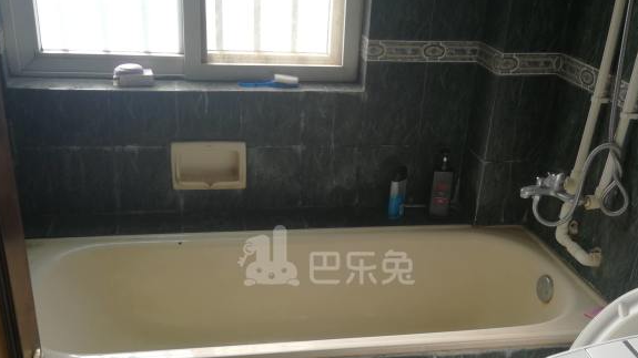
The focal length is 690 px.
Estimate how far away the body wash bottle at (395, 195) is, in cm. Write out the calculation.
Edge pixels: (400, 165), (394, 219)
Physical size ~ 18.5 cm
Size in pixels = sqrt((400 - 394)**2 + (219 - 165)**2) = 54 px
Distance from the camera = focal length * physical size / size in pixels = 690 * 18.5 / 54 = 236.4 cm
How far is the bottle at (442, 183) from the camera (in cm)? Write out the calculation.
Edge pixels: (447, 150), (438, 217)
Physical size ~ 23.1 cm
Size in pixels = sqrt((447 - 438)**2 + (217 - 150)**2) = 68 px
Distance from the camera = focal length * physical size / size in pixels = 690 * 23.1 / 68 = 234.4 cm
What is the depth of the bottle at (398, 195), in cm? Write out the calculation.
Edge pixels: (400, 165), (394, 219)
Physical size ~ 18.5 cm
Size in pixels = sqrt((400 - 394)**2 + (219 - 165)**2) = 54 px
Distance from the camera = focal length * physical size / size in pixels = 690 * 18.5 / 54 = 236.4 cm
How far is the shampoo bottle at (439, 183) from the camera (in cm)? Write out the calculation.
Edge pixels: (447, 150), (438, 217)
Physical size ~ 23.1 cm
Size in pixels = sqrt((447 - 438)**2 + (217 - 150)**2) = 68 px
Distance from the camera = focal length * physical size / size in pixels = 690 * 23.1 / 68 = 234.4 cm
